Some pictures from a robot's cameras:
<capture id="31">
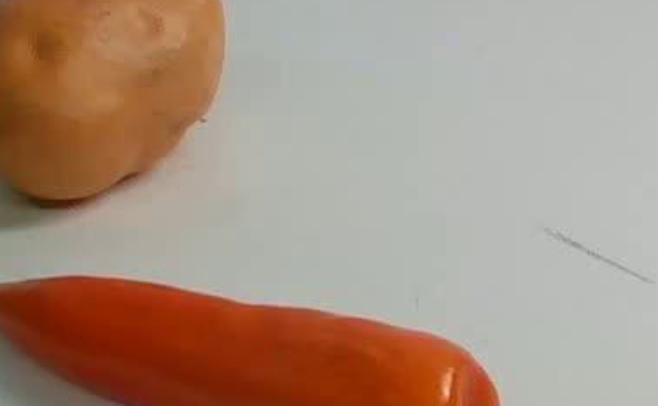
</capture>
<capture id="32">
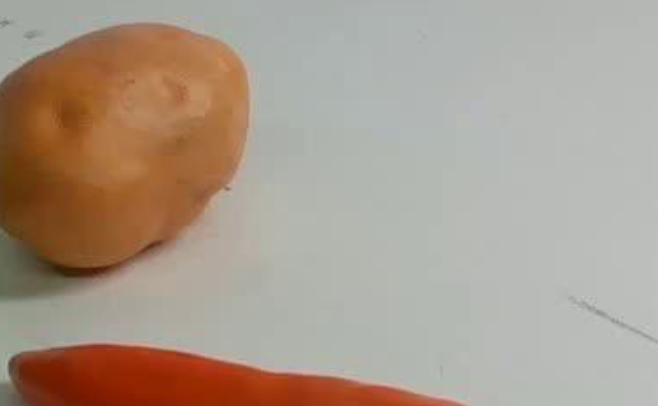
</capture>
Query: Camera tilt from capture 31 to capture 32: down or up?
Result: Up.
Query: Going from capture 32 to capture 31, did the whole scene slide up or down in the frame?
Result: Up.
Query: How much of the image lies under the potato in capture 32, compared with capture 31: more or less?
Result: Less.
